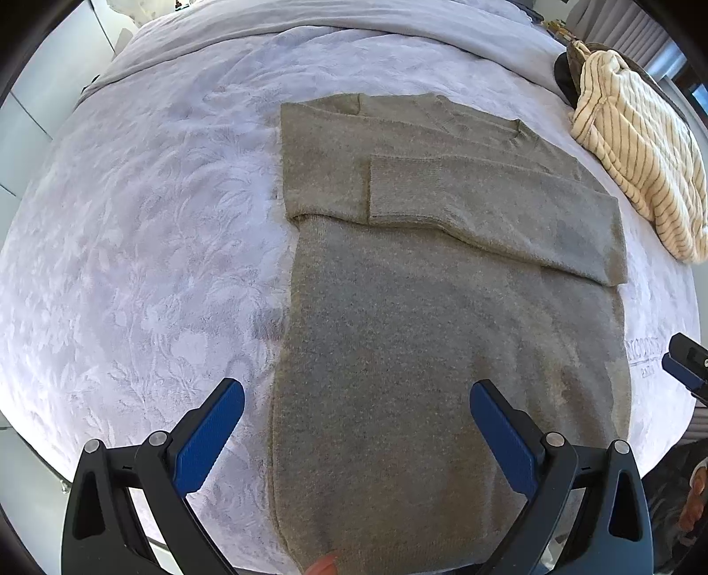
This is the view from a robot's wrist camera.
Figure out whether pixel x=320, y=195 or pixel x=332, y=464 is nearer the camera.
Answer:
pixel x=332, y=464
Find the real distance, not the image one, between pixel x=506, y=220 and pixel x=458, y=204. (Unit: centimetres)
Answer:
about 5.7 cm
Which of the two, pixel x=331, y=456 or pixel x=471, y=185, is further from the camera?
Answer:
pixel x=471, y=185
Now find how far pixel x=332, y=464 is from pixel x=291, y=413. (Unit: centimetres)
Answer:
about 5.1 cm
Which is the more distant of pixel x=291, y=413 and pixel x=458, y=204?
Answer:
pixel x=458, y=204
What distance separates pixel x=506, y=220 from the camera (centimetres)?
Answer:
about 24.6 cm
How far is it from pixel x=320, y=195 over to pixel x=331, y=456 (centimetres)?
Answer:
about 22.3 cm
